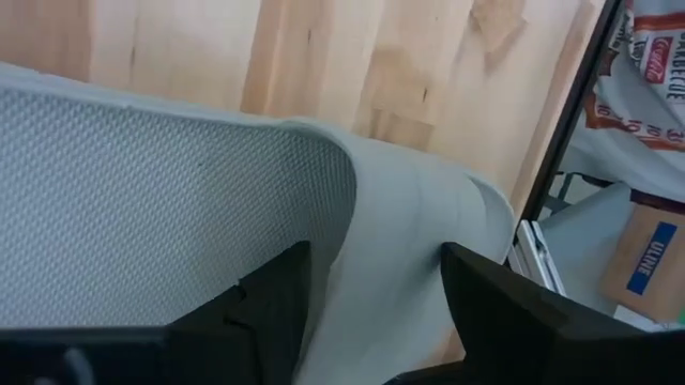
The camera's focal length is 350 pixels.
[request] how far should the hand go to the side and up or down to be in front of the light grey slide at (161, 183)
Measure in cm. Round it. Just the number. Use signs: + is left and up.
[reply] [6, 3]
